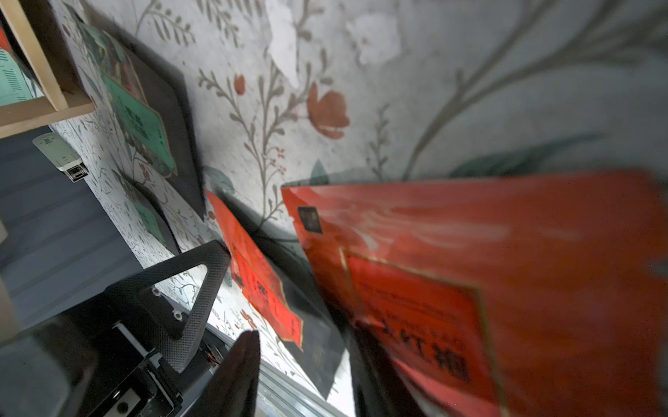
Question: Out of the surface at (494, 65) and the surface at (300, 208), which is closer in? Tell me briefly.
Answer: That's the surface at (494, 65).

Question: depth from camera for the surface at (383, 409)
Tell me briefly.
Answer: Approximately 0.071 meters.

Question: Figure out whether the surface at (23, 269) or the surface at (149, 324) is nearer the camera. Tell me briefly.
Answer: It's the surface at (149, 324).

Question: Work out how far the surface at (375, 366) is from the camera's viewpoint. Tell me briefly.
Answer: About 0.080 meters from the camera.

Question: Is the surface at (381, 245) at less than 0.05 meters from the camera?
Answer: no

